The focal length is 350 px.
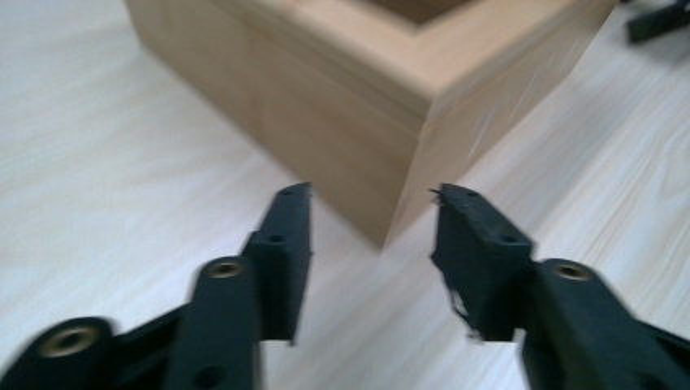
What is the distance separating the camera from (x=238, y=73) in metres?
0.169

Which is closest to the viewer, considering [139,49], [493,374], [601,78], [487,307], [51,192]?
[487,307]

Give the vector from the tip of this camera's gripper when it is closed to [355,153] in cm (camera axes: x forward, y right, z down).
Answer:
(2.2, -0.6, -2.3)

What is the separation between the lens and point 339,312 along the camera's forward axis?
0.145m

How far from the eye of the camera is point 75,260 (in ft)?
0.491

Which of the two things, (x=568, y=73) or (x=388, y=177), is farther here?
(x=568, y=73)

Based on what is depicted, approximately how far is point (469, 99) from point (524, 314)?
0.075 metres

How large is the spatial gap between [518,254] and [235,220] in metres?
0.130

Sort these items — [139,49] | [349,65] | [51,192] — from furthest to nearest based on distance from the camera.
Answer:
[139,49] → [51,192] → [349,65]

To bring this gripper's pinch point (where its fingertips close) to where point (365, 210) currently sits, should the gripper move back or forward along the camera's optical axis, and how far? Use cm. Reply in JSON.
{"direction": "forward", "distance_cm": 3.9}

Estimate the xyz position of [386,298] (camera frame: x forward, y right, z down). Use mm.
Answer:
(150, 18, 44)

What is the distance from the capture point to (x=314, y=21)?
0.115 meters

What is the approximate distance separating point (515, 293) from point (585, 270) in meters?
0.014

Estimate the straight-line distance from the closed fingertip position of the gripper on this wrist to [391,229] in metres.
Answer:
0.038

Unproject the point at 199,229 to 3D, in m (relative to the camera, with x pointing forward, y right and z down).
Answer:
(0.163, -0.068, 0.016)

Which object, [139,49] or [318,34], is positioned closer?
[318,34]

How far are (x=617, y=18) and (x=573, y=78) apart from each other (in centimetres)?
15.0

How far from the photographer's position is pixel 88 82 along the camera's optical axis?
22.4 centimetres

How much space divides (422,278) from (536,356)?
0.293 ft

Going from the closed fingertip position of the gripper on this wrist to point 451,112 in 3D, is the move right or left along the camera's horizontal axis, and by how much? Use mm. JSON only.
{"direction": "right", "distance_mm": 26}

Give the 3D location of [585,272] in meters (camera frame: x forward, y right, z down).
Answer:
(0.067, 0.046, 0.015)

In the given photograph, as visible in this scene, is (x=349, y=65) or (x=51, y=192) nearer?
(x=349, y=65)

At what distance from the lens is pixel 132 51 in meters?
0.249

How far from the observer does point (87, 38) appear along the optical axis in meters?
0.255

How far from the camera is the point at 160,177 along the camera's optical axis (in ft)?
0.593

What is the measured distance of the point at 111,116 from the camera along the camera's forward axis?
0.675 ft

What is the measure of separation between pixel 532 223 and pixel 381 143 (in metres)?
0.108
